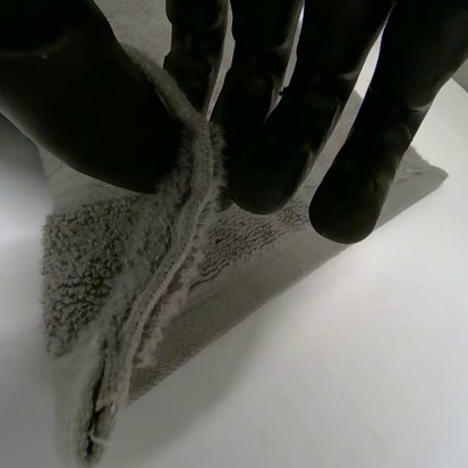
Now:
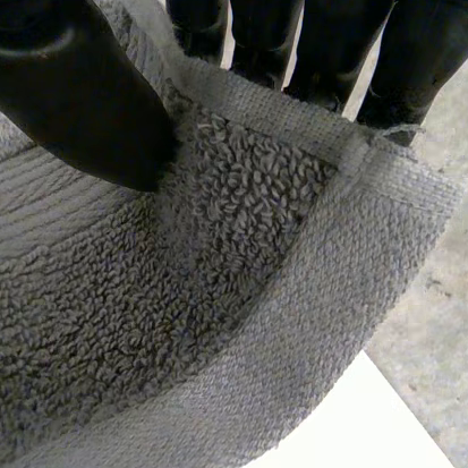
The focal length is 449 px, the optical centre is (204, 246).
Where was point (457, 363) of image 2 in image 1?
out of view
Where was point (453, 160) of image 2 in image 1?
out of view
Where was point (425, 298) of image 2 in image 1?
out of view
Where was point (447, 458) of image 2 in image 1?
out of view
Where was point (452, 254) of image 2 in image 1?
out of view
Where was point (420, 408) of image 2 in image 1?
out of view
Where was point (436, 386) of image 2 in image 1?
out of view
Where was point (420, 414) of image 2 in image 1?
out of view
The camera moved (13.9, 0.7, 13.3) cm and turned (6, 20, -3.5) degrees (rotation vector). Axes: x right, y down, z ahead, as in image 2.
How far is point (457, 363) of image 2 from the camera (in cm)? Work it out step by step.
In image 1: out of view, so can't triangulate
Estimated depth ~ 46.4 cm
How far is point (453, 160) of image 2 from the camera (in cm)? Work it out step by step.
In image 1: out of view, so can't triangulate
Estimated depth ~ 44.0 cm
